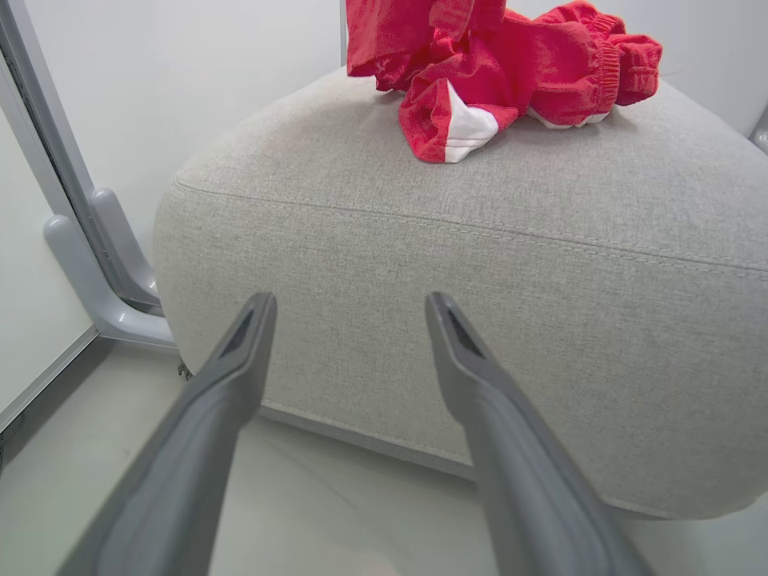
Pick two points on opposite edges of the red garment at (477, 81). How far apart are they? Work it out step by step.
Real size ≈ 22.3 cm
Opposite edges: (377, 81), (658, 81)
Size in pixels = 658 - 377 = 281 px
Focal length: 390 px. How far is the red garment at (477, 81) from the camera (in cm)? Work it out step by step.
Depth = focal length · real size / size in pixels = 390 · 22.3 / 281 = 31.0 cm
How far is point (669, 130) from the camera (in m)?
0.305
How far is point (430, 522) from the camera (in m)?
0.413
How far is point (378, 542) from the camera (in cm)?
39.9
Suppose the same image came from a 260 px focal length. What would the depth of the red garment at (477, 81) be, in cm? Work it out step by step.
Depth = focal length · real size / size in pixels = 260 · 22.3 / 281 = 20.6 cm
